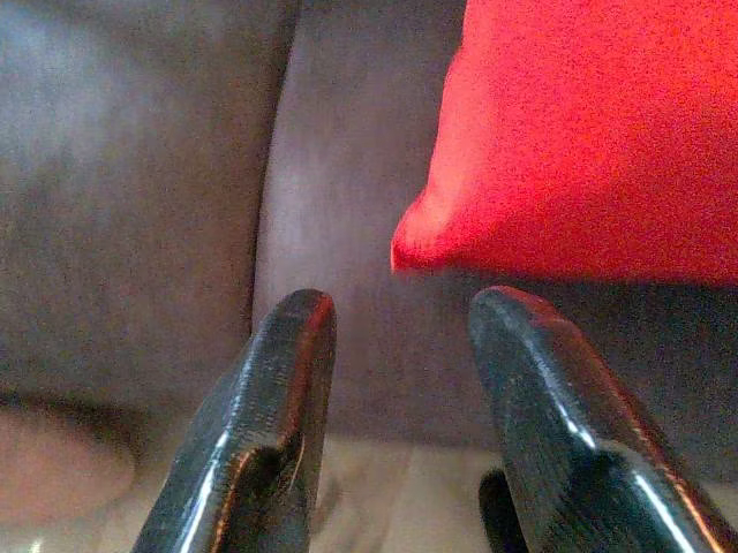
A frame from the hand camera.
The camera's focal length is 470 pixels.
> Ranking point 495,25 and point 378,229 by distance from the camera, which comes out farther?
Point 378,229
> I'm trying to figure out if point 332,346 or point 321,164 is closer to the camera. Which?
Point 332,346
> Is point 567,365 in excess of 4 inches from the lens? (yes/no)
No
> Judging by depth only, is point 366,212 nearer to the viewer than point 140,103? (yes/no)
Yes
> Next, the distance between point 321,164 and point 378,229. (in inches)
2.9 inches
